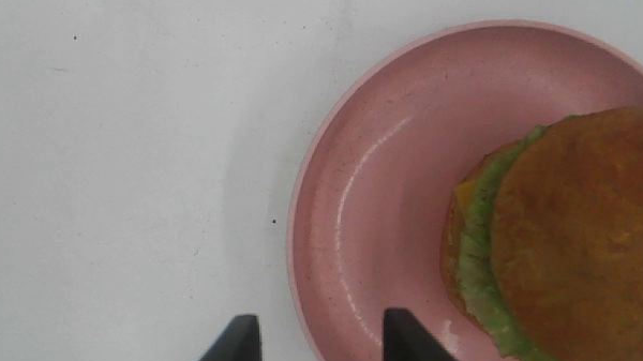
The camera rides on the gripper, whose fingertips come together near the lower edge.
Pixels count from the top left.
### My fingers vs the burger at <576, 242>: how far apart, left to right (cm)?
9.3 cm right.

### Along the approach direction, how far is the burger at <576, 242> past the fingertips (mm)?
68 mm.

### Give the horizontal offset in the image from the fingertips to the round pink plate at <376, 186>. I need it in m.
0.035 m right.

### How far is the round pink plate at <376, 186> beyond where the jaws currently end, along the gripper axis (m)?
0.152 m.

